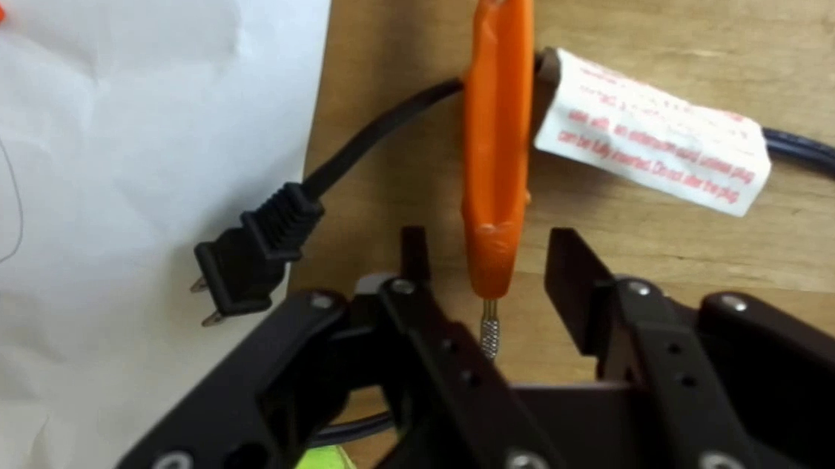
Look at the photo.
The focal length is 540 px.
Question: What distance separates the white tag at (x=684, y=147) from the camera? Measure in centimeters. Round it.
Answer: 14

